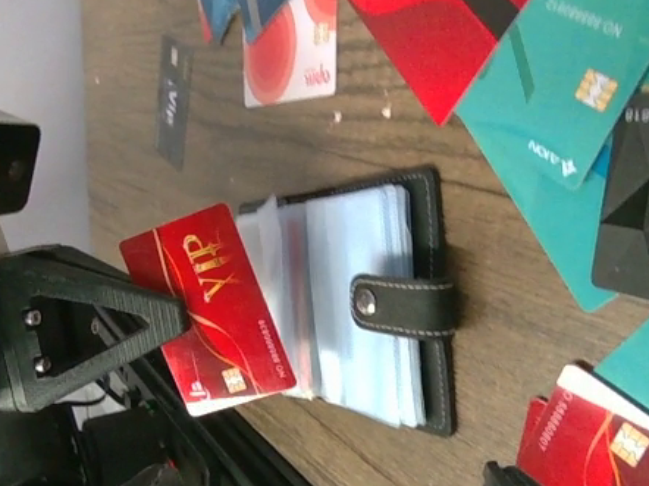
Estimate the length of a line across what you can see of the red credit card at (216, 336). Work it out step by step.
Actual size ~ 8.4 cm
Opposite edges: (171, 221), (243, 403)
Apparent size = sqrt((243 - 171)**2 + (403 - 221)**2) = 196 px
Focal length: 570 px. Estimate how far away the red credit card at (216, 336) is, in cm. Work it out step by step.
Distance = focal length * actual size / apparent size = 570 * 8.4 / 196 = 24.4 cm
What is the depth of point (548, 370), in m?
0.187
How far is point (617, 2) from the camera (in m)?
0.152
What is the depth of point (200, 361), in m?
0.251
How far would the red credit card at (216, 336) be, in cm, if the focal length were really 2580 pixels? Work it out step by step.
Distance = focal length * actual size / apparent size = 2580 * 8.4 / 196 = 110.6 cm
